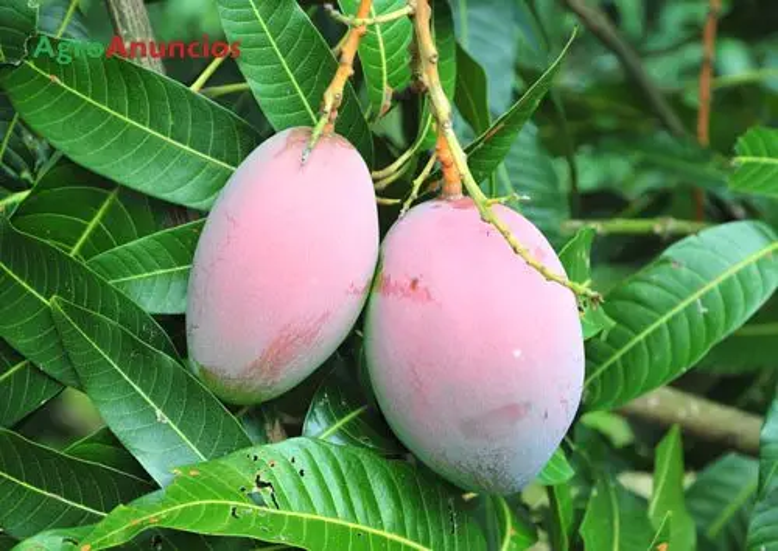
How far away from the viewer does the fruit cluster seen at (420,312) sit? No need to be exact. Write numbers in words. twenty-six inches
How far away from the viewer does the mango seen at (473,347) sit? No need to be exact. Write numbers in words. twenty-six inches
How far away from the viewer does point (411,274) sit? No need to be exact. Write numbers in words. twenty-six inches
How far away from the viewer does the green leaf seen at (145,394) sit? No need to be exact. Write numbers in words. twenty-seven inches
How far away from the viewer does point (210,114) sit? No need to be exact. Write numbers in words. twenty-nine inches
